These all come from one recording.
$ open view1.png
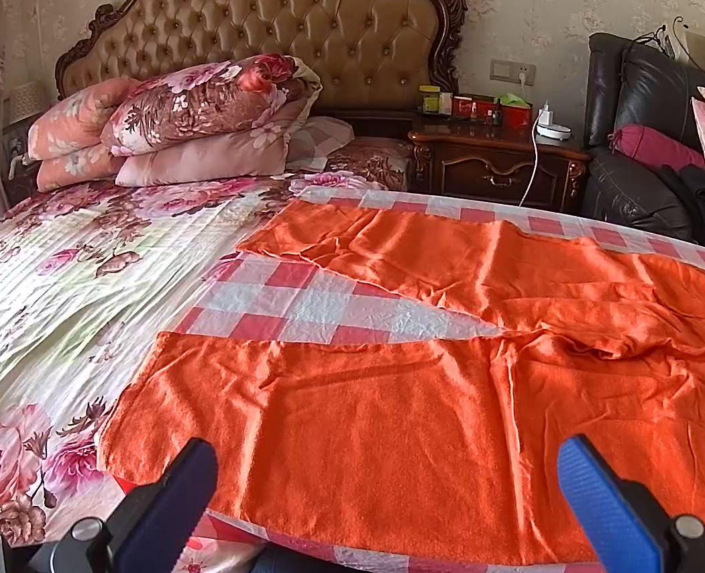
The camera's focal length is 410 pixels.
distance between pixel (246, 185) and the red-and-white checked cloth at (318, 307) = 0.8 meters
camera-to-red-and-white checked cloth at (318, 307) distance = 0.5 meters
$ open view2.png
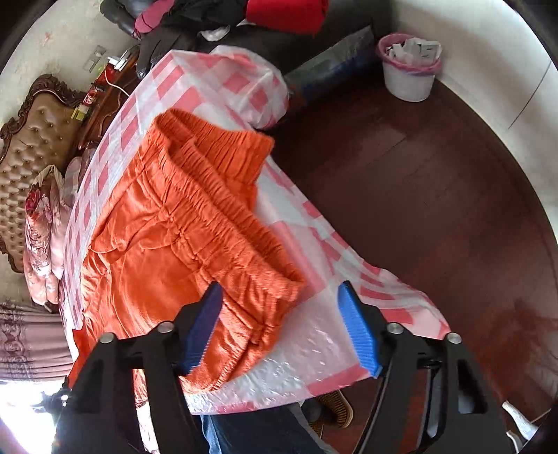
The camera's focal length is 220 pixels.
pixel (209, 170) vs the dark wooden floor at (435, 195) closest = pixel (209, 170)
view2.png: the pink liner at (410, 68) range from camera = 0.4 meters
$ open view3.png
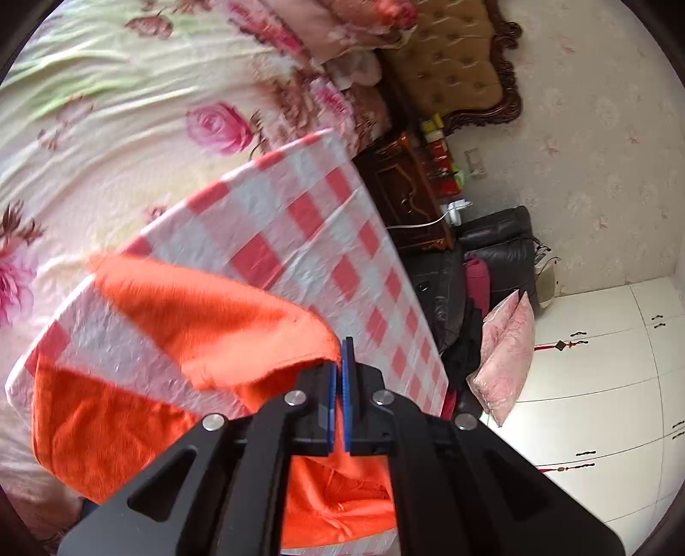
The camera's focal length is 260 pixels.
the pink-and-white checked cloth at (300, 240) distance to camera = 0.4 meters
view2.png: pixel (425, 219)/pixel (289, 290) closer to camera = pixel (289, 290)
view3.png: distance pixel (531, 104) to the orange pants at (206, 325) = 1.6 meters
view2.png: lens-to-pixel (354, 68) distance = 0.6 meters
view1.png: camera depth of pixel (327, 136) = 1.4 meters
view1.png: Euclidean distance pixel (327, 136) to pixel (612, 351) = 1.3 meters
